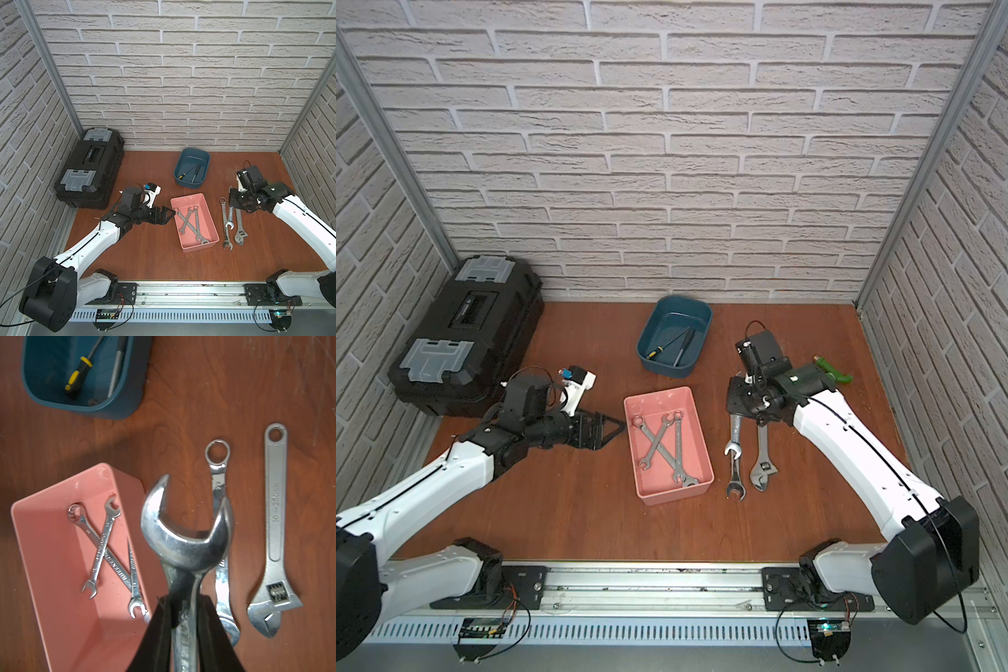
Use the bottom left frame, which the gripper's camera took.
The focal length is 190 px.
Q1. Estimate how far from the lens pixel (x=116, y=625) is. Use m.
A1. 0.314 m

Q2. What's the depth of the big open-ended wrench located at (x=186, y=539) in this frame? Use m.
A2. 0.069 m

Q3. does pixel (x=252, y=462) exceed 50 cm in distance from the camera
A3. No

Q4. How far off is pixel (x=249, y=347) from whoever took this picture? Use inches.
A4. 9.2 in

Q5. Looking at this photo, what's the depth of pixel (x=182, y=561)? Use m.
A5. 0.071 m

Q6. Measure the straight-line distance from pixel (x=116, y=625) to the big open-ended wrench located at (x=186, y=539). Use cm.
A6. 31.0 cm

